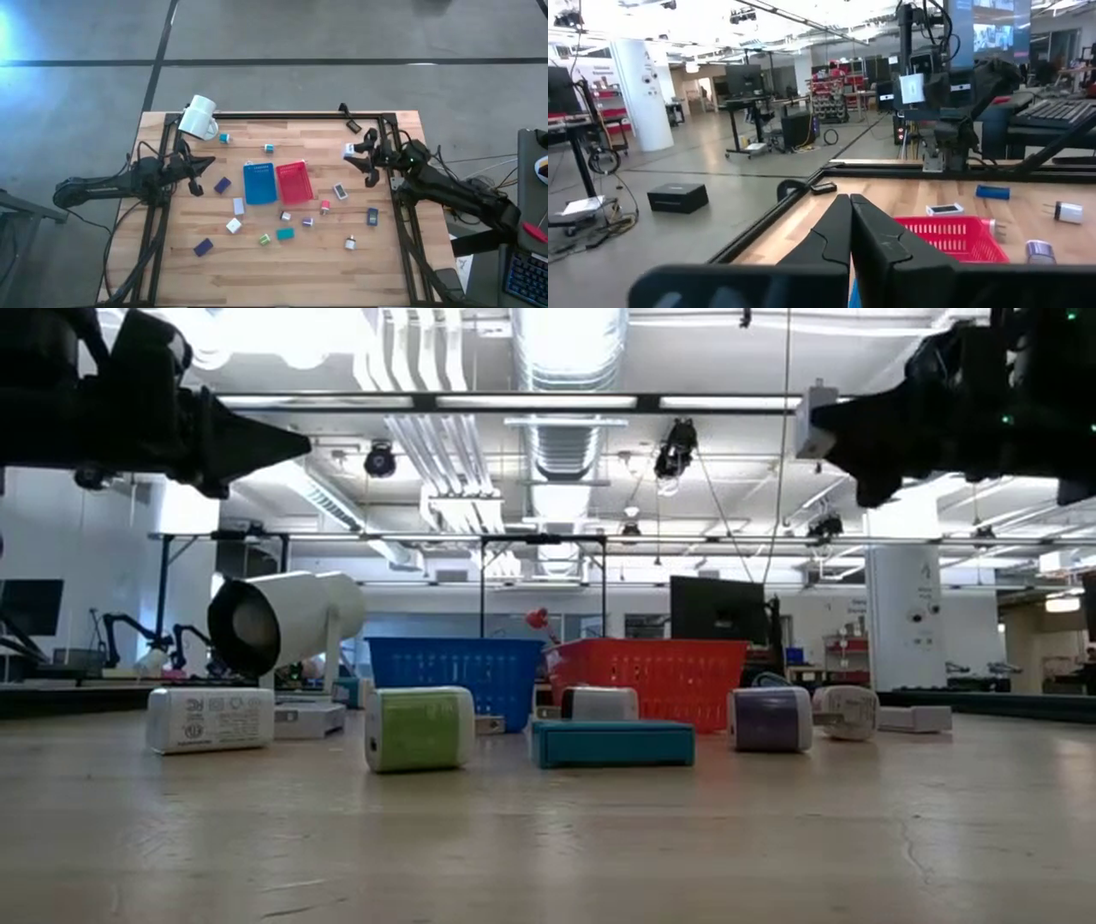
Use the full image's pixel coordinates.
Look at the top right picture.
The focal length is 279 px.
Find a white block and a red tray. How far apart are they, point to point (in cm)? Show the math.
White block: at (944, 208), depth ≈ 53.1 cm
Red tray: at (944, 235), depth ≈ 41.8 cm
Gap across the image ≈ 5.4 cm
Depth gap = 53.1 - 41.8 = 11.3 cm
Straight-line distance = √(gap across the image² + depth gap²) = √(5.4² + 11.3²) = 12.5 cm
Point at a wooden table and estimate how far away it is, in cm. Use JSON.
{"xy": [796, 225], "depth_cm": 56.5}
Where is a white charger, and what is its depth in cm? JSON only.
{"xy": [1068, 213], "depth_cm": 46.4}
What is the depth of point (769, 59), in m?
5.296
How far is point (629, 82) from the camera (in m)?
4.638
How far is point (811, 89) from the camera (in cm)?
516.7
